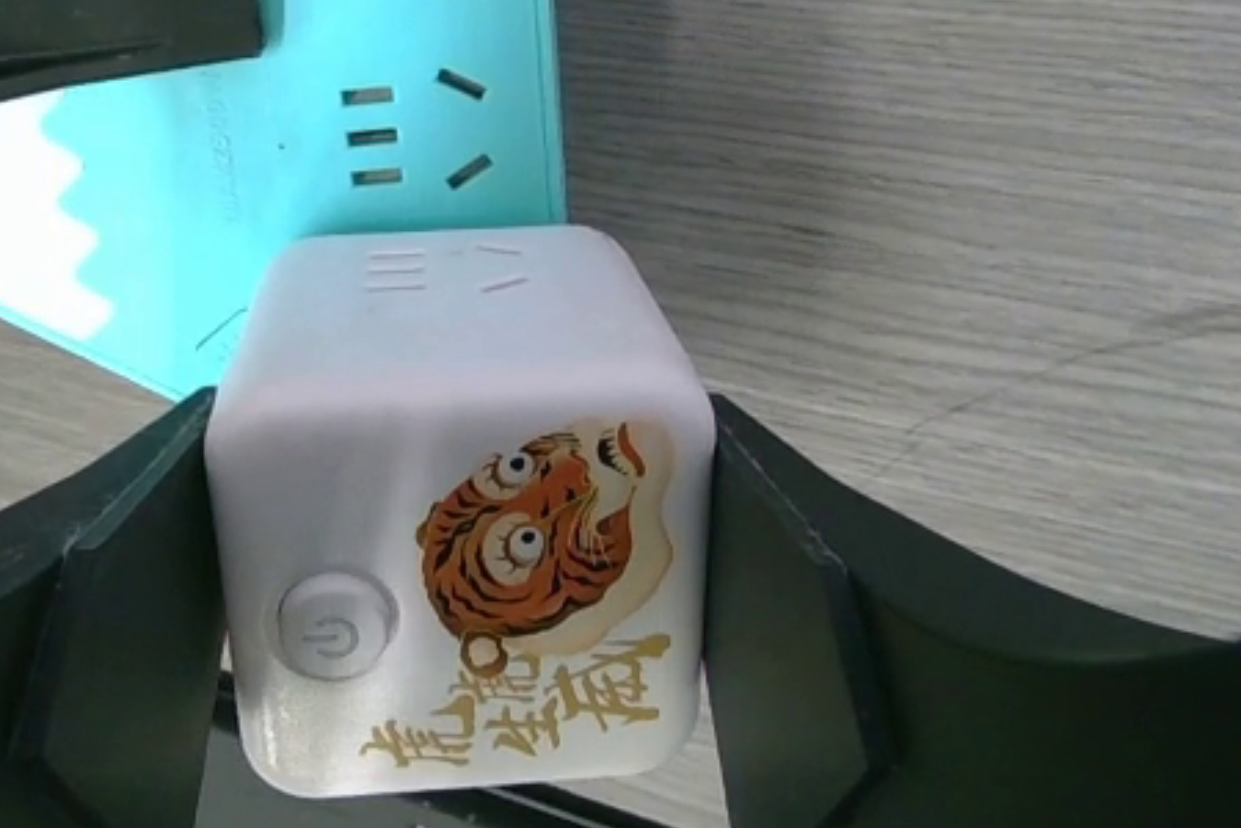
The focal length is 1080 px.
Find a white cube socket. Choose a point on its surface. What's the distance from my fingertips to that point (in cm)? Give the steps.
Where the fingertips would meet: at (466, 408), depth ≈ 14.9 cm
White cube socket: at (461, 431), depth ≈ 11.3 cm
Forward = object depth − fingertip depth = 11.3 − 14.9 = -3.6 cm
Right of the fingertips ≈ 0.0 cm
Down from the fingertips ≈ -0.2 cm
Straight-line distance = √(forward² + right² + down²) = √((-3.6)² + 0.0² + (-0.2)²) = 3.6 cm
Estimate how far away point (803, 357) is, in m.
0.222
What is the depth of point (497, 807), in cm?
28.2
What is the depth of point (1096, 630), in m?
0.066
